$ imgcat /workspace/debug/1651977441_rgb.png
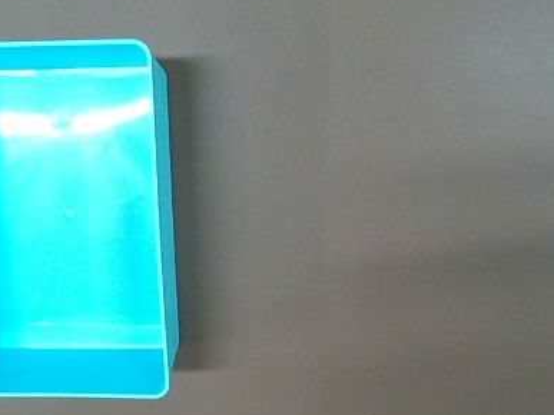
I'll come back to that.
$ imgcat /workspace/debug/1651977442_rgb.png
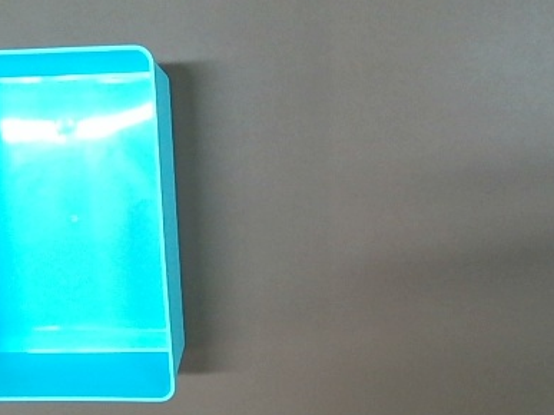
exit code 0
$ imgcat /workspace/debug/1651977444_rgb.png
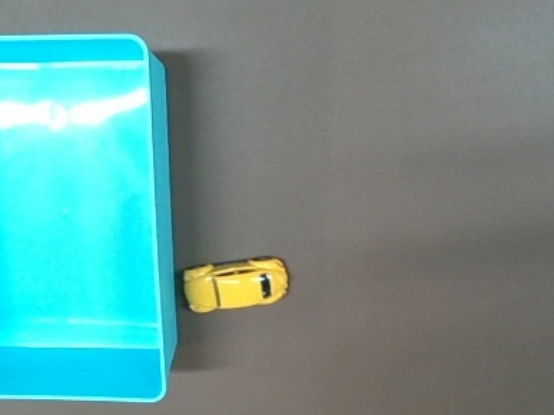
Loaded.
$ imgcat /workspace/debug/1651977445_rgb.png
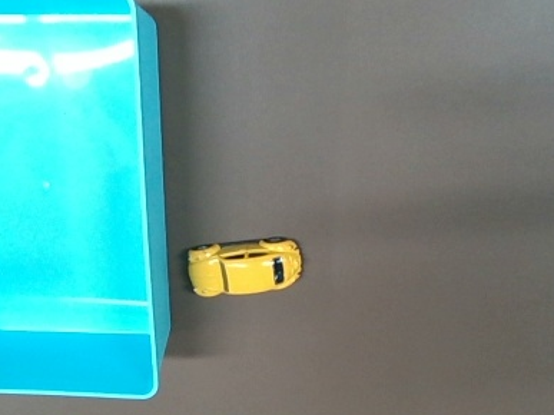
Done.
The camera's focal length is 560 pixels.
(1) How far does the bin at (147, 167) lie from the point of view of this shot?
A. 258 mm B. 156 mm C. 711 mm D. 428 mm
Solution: D
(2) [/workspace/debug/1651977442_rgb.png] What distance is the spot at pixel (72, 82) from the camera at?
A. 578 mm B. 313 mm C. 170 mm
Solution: A
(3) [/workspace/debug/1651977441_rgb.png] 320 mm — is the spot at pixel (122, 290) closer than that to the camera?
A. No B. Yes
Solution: A
